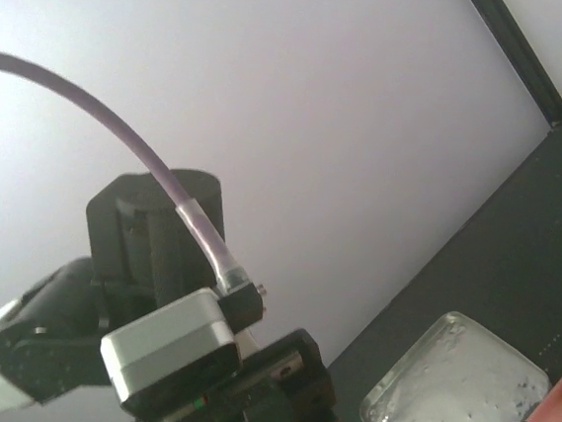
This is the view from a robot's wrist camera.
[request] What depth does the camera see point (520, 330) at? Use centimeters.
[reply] approx. 46.2 cm
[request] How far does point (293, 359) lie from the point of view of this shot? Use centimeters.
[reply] approx. 21.0 cm
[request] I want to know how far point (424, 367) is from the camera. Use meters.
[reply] approx. 0.526 m
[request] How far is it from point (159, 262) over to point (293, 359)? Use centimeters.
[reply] approx. 8.3 cm
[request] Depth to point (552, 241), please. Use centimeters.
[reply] approx. 51.5 cm
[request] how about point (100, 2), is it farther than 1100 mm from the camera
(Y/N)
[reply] N
